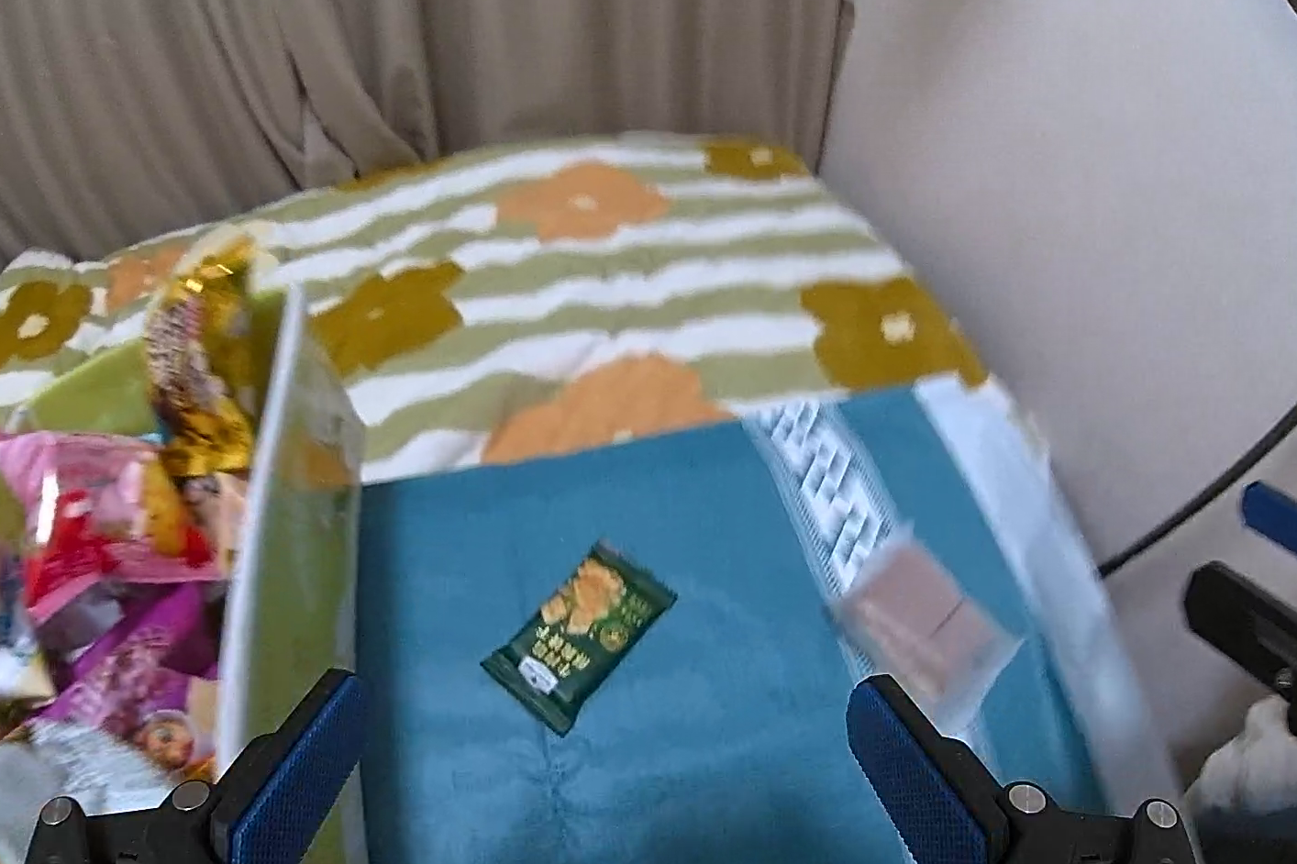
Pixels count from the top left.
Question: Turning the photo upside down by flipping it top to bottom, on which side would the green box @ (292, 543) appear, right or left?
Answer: left

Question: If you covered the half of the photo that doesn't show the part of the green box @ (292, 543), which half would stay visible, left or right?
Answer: left

